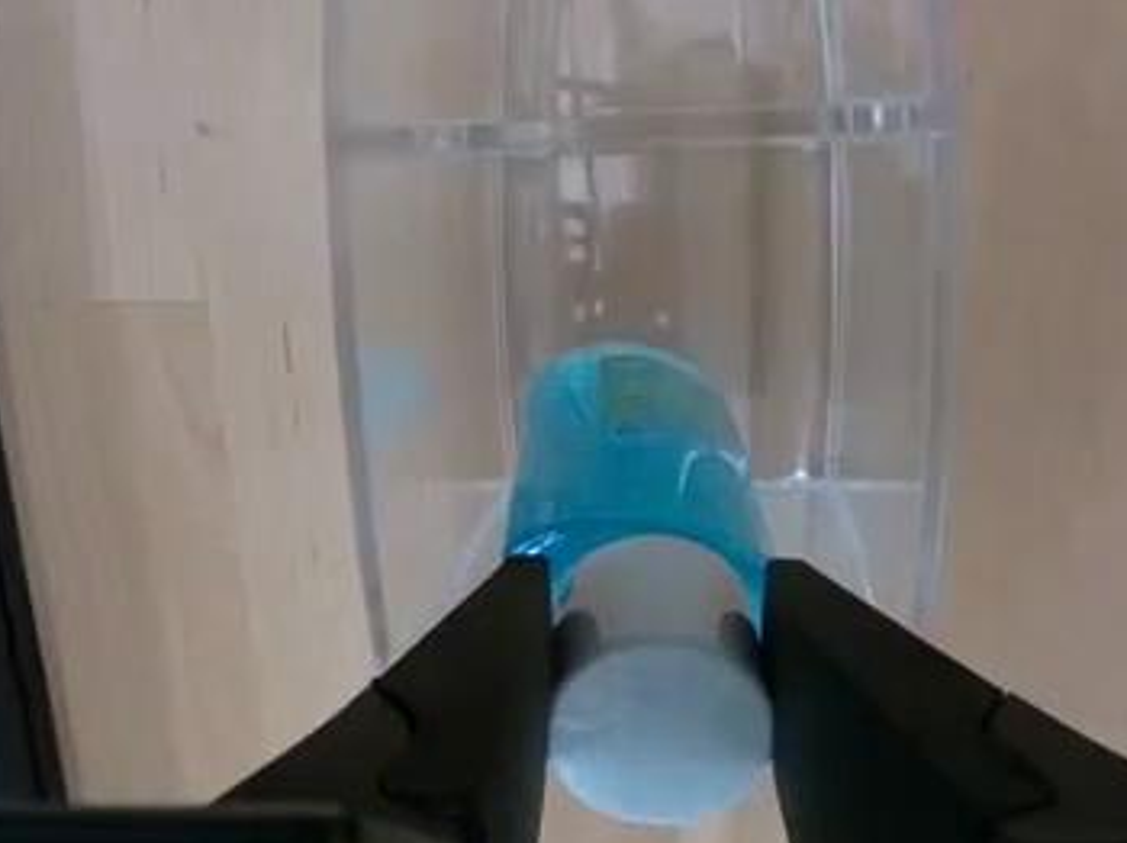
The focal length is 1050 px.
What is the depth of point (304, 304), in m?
0.206
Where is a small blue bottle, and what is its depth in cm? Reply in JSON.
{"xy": [632, 506], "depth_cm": 11.8}
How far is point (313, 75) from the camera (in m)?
0.194
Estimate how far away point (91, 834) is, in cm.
3.5
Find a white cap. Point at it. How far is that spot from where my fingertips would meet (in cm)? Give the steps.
Where the fingertips would meet: pixel (650, 604), depth ≈ 11.0 cm
White cap: pixel (661, 712), depth ≈ 9.7 cm
Ahead = object depth − fingertip depth = 9.7 − 11.0 = -1.3 cm
Right of the fingertips ≈ 0.0 cm
Down from the fingertips ≈ 0.8 cm
Straight-line distance = √(ahead² + right² + down²) = √((-1.3)² + 0.0² + 0.8²) = 1.5 cm
